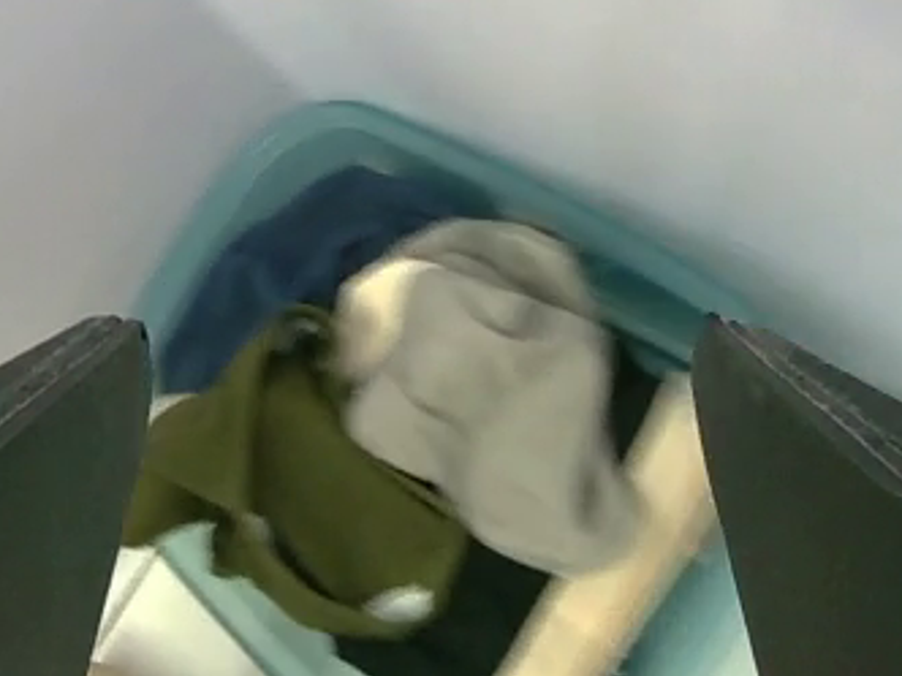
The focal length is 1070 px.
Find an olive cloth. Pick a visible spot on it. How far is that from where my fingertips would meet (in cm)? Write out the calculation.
Where the fingertips would meet: pixel (400, 329), depth ≈ 14.9 cm
Olive cloth: pixel (254, 457), depth ≈ 46.4 cm
Ahead = object depth - fingertip depth = 46.4 - 14.9 = 31.5 cm
Right of the fingertips ≈ -7.0 cm
Down from the fingertips ≈ 9.5 cm
Distance = sqrt(ahead^2 + right^2 + down^2) = sqrt(31.5^2 + (-7.0)^2 + 9.5^2) = 33.6 cm
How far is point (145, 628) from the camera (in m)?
0.60
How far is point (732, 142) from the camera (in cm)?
35.0
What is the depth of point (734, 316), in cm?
44.7
